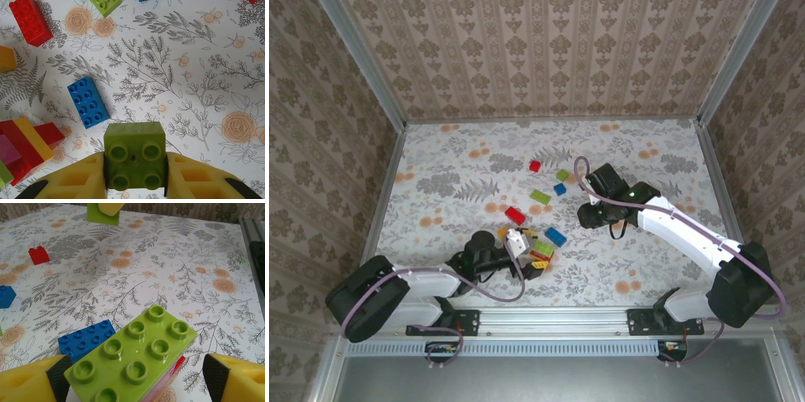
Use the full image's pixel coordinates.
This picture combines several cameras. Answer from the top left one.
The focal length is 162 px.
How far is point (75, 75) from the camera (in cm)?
23.6
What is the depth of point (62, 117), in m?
0.24
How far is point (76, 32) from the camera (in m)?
0.23
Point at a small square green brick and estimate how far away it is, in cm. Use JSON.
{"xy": [134, 154], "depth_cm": 8.3}
